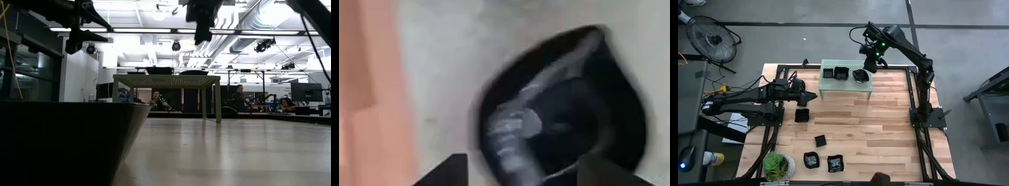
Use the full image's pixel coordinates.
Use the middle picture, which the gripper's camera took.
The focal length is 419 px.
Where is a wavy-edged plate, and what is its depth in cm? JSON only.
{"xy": [565, 123], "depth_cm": 22.6}
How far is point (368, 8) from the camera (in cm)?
41.5
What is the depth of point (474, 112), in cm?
24.7
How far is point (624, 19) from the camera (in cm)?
23.6
